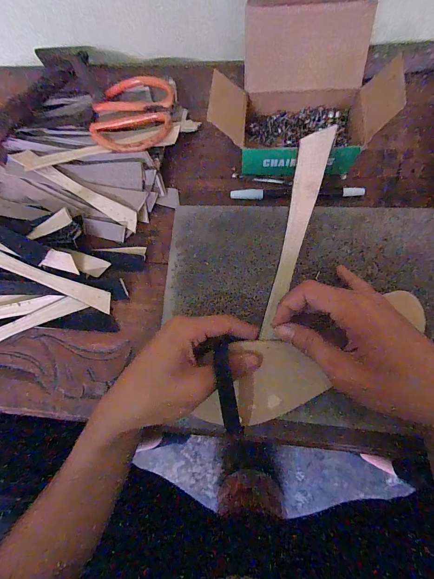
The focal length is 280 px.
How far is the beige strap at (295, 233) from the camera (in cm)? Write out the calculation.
Edges: (320, 130), (259, 338)
Physical size ≈ 16.3 cm
Size in the image = √((320 − 259)² + (338 − 130)²) = 217 px
Depth = focal length × physical size / size in the image = 280 × 16.3 / 217 = 21.0 cm
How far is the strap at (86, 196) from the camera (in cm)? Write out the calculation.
Edges: (45, 168), (136, 225)
Physical size ≈ 12.4 cm
Size in the image = √((136 − 45)² + (225 − 168)²) = 107 px
Depth = focal length × physical size / size in the image = 280 × 12.4 / 107 = 32.4 cm
